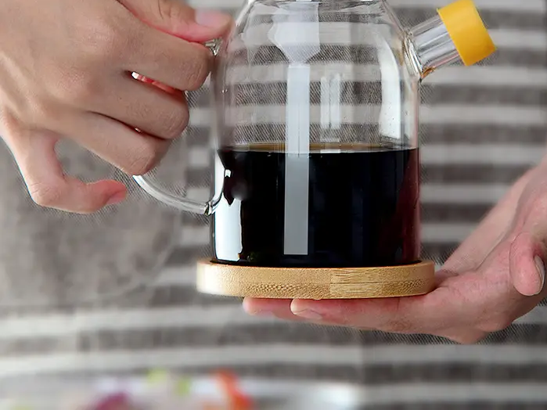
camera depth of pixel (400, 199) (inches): 24.8
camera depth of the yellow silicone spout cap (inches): 24.3
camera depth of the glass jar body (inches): 24.6
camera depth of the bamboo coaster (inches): 23.7
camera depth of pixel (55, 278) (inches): 31.5
